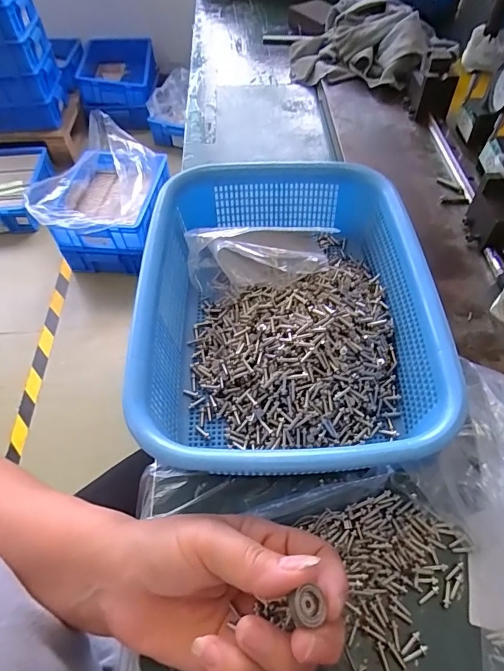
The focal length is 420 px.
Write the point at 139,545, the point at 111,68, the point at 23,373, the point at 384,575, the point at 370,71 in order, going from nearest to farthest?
the point at 139,545 → the point at 384,575 → the point at 370,71 → the point at 23,373 → the point at 111,68

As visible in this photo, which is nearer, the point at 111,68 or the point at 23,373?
the point at 23,373

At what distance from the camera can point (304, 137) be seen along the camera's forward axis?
56.3 cm

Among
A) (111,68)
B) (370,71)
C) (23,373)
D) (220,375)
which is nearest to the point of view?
(220,375)

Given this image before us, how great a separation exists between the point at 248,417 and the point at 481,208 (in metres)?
0.302

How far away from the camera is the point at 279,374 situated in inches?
11.90

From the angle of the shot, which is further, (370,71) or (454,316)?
(370,71)

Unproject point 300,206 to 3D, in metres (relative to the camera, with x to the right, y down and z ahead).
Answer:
(0.048, -0.126, 0.424)

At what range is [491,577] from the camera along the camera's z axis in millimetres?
240

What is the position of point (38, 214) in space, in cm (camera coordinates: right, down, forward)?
(-62.6, -35.3, 131.1)

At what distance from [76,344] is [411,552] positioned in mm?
1300

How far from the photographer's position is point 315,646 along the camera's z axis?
17.6cm

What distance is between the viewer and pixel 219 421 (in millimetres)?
315

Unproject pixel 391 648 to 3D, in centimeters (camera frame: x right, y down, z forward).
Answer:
(7.9, 17.8, 22.4)

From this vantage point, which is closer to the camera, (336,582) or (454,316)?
(336,582)

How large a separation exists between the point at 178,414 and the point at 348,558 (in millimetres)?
151

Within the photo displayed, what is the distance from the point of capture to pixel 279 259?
34.1cm

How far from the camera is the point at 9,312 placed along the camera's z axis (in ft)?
4.746

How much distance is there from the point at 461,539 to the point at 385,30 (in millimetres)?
642

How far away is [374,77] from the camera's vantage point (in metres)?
0.603

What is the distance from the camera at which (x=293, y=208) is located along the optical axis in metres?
0.425

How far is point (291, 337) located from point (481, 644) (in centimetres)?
22.1

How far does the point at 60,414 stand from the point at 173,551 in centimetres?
103.0
